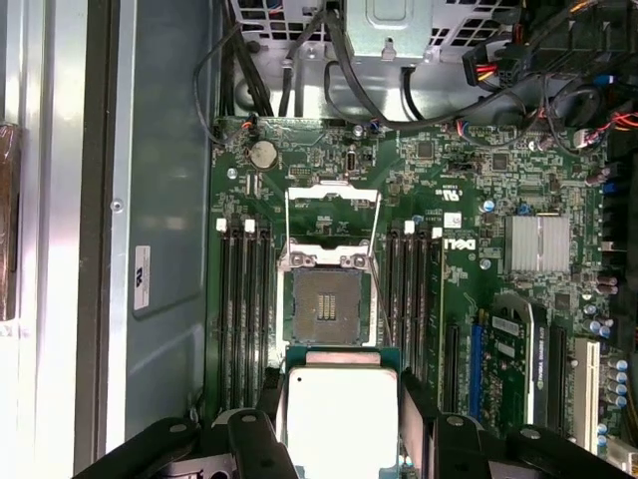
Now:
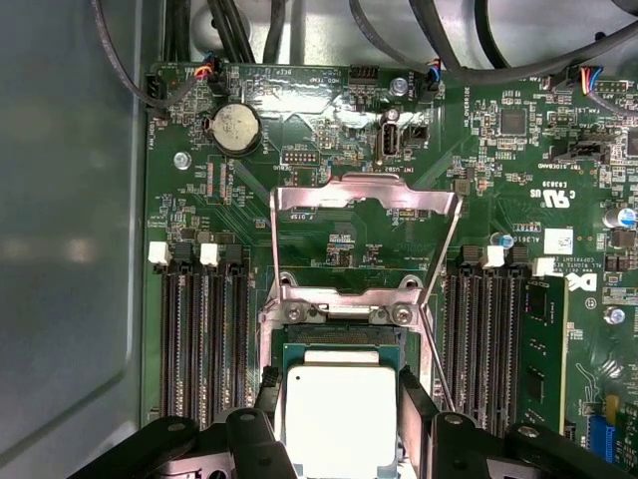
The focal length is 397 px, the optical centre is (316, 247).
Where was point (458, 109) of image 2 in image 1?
[392, 143]
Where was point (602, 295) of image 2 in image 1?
[479, 252]
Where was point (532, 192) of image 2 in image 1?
[436, 191]
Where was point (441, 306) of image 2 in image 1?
[383, 258]
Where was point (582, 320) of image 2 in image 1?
[467, 267]
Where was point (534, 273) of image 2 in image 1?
[432, 237]
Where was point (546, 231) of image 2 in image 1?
[445, 214]
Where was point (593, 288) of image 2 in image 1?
[473, 248]
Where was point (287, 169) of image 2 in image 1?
[293, 178]
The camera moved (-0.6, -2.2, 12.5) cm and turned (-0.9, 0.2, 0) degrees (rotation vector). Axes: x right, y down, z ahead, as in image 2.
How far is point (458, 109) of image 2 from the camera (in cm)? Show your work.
In image 1: (392, 143)
Lens distortion: small
With the camera's turn undone = (392, 143) rotated by (0.9, -0.2, 0) degrees = (391, 136)
Disparity in x = 391 - 458 = -67 px
Pixels from centre = 391 - 316 = 75 px
Depth = (focal length × move right - pixels from centre × move ahead) / disparity = (397 × (-0.6) - 75 × 12.5) / (-67) = (-238.2 - 937.5) / (-67) = -1175.7 / (-67) = 17.5 cm
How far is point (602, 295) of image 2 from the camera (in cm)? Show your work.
In image 1: (479, 252)
Lens distortion: small
With the camera's turn undone = (479, 252) rotated by (0.9, -0.2, 0) degrees = (477, 246)
Disparity in x = 477 - 602 = -125 px
Pixels from centre = 477 - 316 = 161 px
Depth = (focal length × move right - pixels from centre × move ahead) / disparity = (397 × (-0.6) - 161 × 12.5) / (-125) = (-238.2 - 2012.5) / (-125) = -2250.7 / (-125) = 18.0 cm
